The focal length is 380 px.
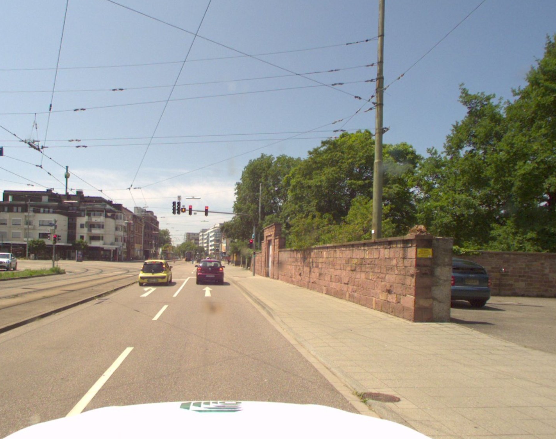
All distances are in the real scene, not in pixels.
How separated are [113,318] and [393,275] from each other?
23.5ft

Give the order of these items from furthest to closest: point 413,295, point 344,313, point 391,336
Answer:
point 344,313, point 413,295, point 391,336

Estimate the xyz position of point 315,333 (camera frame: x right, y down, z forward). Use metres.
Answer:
(0.70, 2.24, 7.58)

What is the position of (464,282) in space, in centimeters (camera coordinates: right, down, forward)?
(545, 196, 1258)

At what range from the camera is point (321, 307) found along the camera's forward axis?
10955 millimetres

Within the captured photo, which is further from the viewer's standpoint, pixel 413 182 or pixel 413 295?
pixel 413 182

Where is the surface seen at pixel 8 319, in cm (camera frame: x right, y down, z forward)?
(-644, 233, 786)

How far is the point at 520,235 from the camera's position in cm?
2684

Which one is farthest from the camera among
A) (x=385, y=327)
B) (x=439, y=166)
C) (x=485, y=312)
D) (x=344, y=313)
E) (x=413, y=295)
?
(x=439, y=166)

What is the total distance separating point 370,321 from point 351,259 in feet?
12.6

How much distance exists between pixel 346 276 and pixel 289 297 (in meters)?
2.09

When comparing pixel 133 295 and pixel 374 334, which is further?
pixel 133 295

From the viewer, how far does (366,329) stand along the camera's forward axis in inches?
320

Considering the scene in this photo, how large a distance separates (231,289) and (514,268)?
480 inches

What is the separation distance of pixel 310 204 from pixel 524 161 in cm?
1335

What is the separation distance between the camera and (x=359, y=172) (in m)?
32.3

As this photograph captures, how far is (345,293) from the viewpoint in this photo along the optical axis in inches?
524

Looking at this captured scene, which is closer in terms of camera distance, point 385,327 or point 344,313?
point 385,327

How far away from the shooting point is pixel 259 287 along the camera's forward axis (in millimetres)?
17847

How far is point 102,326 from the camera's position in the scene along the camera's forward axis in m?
7.79

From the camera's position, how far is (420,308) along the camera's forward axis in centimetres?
922

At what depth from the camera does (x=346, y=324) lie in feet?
28.5

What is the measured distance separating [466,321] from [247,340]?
5349 millimetres
